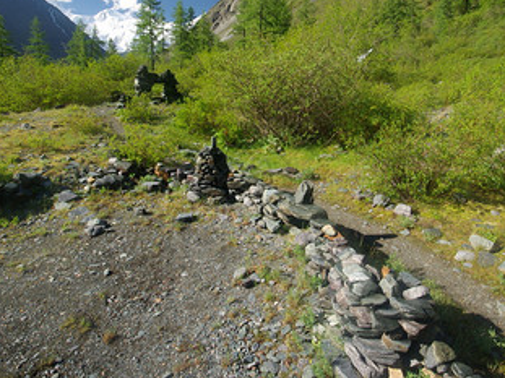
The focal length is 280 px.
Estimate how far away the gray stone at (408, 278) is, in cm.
360.2
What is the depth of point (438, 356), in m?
2.832
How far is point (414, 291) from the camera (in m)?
3.284
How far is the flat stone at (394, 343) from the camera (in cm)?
296.4
